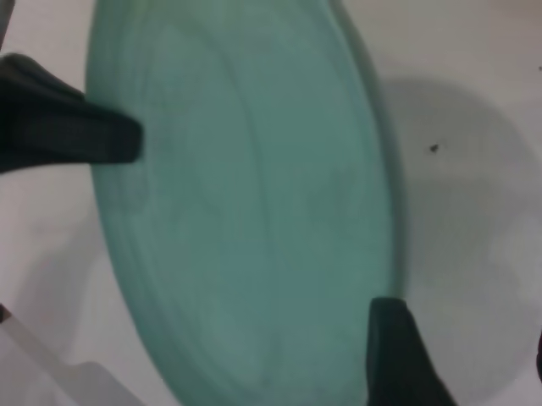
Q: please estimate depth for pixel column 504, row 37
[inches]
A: Around 11 inches.
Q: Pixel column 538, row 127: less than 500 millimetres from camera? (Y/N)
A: Y
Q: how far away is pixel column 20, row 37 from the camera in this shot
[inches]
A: Roughly 25 inches from the viewpoint.
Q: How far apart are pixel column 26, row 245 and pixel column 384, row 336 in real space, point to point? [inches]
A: My estimate is 23 inches.
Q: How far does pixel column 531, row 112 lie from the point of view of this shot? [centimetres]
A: Roughly 27 centimetres.
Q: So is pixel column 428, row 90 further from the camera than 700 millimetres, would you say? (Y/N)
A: N
